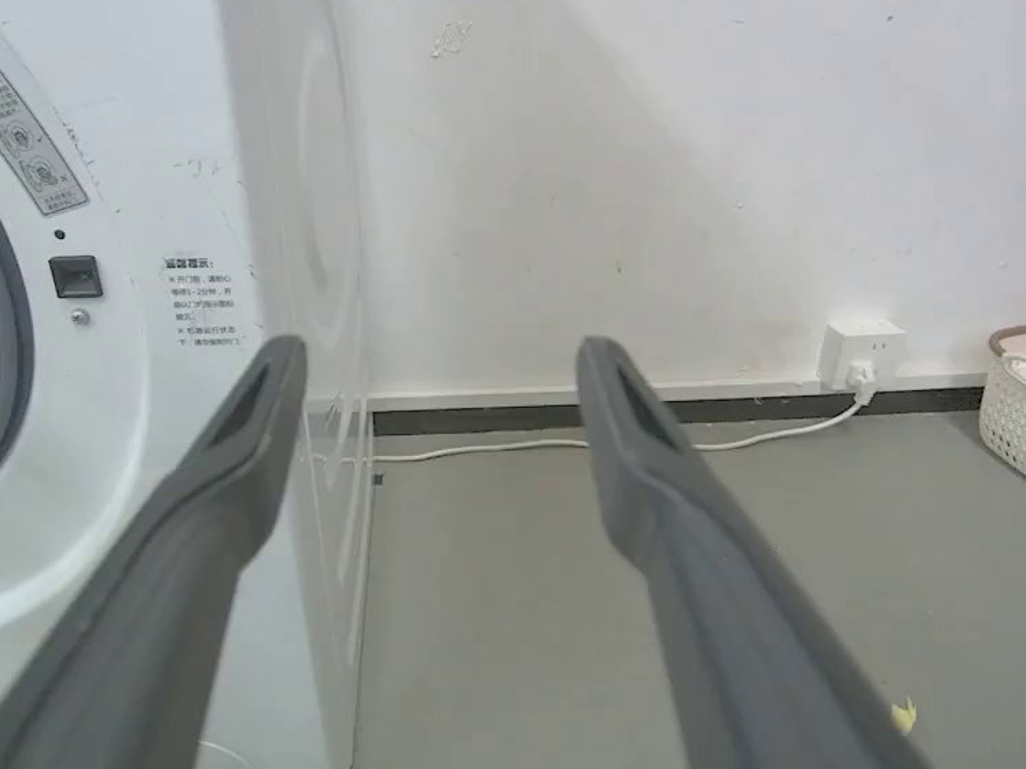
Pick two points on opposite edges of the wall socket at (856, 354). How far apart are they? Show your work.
Actual span ≈ 10.8 cm
Edge pixels: (822, 354), (904, 354)
Apparent span = 904 - 822 = 82 px
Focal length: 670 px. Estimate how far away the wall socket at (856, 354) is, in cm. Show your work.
Depth = focal length · actual span / apparent span = 670 · 10.8 / 82 = 88.2 cm
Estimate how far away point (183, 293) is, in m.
0.315
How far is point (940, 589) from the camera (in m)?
0.700
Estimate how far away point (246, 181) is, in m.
0.297
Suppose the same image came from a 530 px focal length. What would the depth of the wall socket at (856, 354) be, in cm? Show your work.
Depth = focal length · actual span / apparent span = 530 · 10.8 / 82 = 69.8 cm
